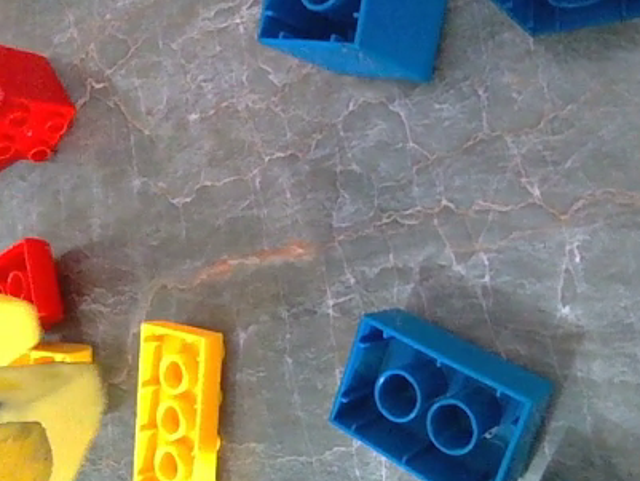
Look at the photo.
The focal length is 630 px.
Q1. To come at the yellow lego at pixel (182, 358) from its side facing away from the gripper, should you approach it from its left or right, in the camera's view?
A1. left

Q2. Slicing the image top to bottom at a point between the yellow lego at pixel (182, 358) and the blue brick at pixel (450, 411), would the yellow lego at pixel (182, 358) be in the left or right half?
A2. left

